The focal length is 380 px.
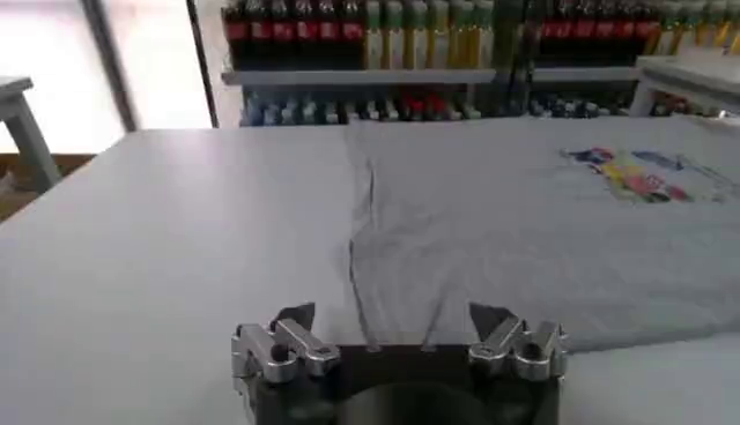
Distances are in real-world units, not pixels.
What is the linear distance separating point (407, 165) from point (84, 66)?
2000 millimetres

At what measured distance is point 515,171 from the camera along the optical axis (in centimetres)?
42.6

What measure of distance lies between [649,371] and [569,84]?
1573 millimetres

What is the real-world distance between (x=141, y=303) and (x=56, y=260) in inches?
3.84

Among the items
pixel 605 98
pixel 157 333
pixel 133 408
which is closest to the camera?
pixel 133 408

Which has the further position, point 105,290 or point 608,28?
point 608,28

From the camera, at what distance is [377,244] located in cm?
30.3

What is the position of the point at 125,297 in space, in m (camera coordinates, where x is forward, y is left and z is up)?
(0.252, 0.164, -0.053)

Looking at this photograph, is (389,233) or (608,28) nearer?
(389,233)

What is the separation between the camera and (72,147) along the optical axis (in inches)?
76.35

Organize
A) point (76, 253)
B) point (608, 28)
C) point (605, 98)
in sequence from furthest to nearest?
point (605, 98) → point (608, 28) → point (76, 253)

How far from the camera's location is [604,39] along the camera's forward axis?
1.264 meters

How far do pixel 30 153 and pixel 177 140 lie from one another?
67.6 centimetres

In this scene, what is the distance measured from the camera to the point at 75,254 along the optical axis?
0.954ft

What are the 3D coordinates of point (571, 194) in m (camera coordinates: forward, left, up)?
(0.381, -0.201, 0.023)

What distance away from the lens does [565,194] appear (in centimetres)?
38.1

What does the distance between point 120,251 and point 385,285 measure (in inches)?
8.23

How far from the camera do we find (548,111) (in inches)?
54.22

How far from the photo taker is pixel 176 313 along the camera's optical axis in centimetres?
24.1

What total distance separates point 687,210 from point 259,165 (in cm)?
43.5

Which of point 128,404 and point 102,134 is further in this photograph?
point 102,134

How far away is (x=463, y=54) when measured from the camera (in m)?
1.255

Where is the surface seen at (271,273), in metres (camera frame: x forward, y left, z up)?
(0.276, 0.072, -0.040)
